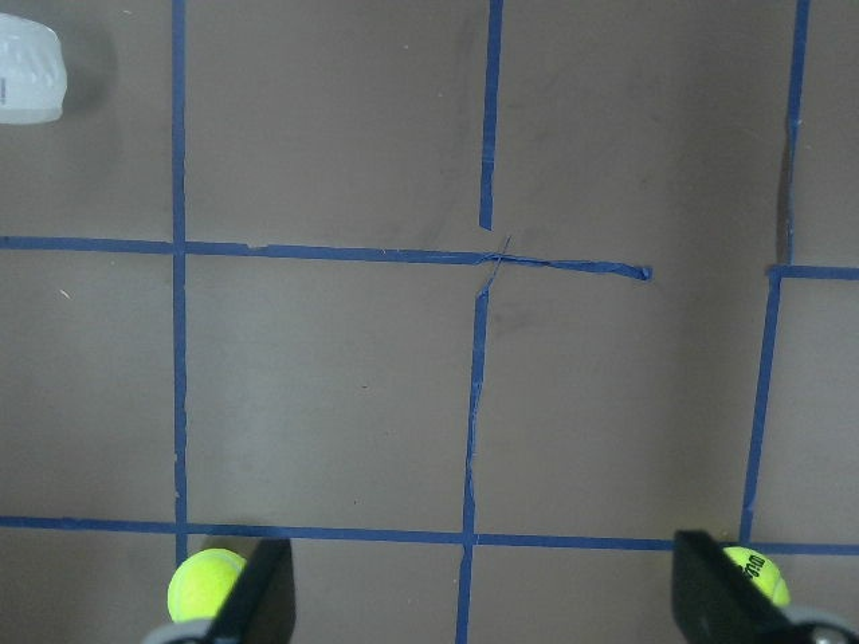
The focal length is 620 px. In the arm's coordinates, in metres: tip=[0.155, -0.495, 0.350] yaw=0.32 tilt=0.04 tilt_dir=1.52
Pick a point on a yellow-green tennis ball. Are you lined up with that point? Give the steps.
Yellow-green tennis ball: at (756, 566)
Going straight down, the gripper lands at: (445, 364)
Offset right in the picture ≈ 0.246 m
Offset up in the picture ≈ -0.167 m
Picture right, in the arm's axes = (cos(yaw), sin(yaw)) = (cos(0.32), sin(0.32)) = (0.949, 0.315)
Picture up, in the arm's axes = (-sin(yaw), cos(yaw)) = (-0.315, 0.949)
Move = offset right × picture right + offset up × picture up = 0.246 × (0.949, 0.315) + (-0.167) × (-0.315, 0.949) = (0.286, -0.081) m
Target = tip + move = (0.155, -0.495) + (0.286, -0.081) = (0.441, -0.576) m
Distance to move = √(0.286² + (-0.081)²) = 0.297 m
Lined up (within 0.02 m)? 0.297 ≥ 0.02, so no
